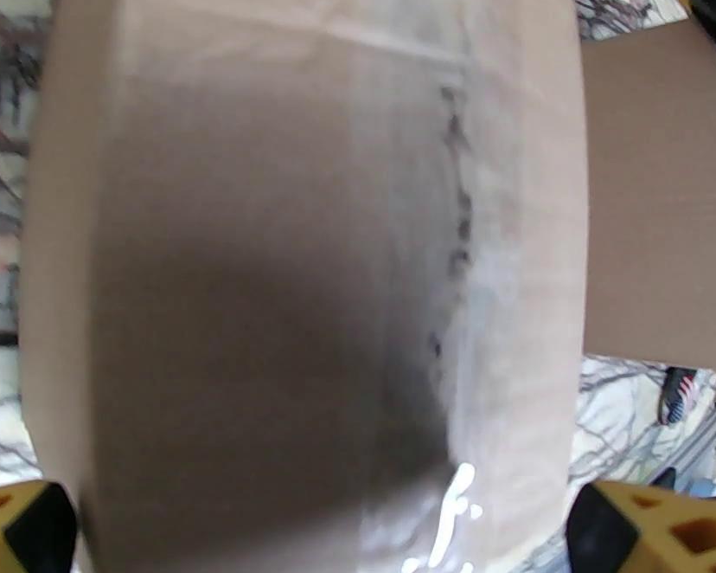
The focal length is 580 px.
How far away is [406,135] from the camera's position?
102mm

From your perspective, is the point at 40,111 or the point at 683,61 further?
the point at 683,61

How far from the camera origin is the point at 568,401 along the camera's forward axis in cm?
14.9

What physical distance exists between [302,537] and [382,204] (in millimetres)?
61

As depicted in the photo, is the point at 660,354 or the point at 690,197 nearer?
the point at 690,197

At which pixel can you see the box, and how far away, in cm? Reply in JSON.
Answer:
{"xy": [269, 176], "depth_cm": 8.6}

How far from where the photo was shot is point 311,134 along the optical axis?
3.52 inches

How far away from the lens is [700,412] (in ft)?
2.203

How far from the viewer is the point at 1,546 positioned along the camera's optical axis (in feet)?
0.218

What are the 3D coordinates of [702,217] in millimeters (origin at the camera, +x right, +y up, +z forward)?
(215, 37, 308)

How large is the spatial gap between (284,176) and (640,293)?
349 mm

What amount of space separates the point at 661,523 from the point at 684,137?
0.986ft

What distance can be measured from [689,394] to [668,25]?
0.429 m

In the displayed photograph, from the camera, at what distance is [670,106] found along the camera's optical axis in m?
0.301

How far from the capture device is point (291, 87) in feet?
0.284

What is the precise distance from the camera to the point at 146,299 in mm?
78

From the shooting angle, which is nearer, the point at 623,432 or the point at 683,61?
the point at 683,61

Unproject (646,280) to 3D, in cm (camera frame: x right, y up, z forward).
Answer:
(19.7, 0.1, 35.8)
